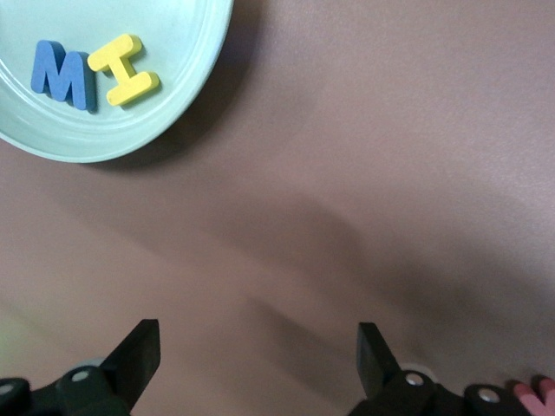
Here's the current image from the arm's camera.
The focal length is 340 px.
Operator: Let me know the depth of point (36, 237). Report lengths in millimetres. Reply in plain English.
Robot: The range from the camera to point (36, 237) is 249mm.
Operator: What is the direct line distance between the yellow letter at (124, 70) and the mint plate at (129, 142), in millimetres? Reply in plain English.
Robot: The yellow letter at (124, 70) and the mint plate at (129, 142) are 39mm apart.
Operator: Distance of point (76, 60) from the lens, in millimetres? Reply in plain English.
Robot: Point (76, 60) has a depth from the camera of 187mm.
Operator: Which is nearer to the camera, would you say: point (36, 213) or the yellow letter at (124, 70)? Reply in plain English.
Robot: Of point (36, 213) and the yellow letter at (124, 70), the shallower in depth is the yellow letter at (124, 70).
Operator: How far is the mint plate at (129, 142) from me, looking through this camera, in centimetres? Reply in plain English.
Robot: The range from the camera to the mint plate at (129, 142) is 18.2cm.
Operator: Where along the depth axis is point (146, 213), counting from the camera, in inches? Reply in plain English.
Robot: The camera is separated from point (146, 213) by 8.7in.
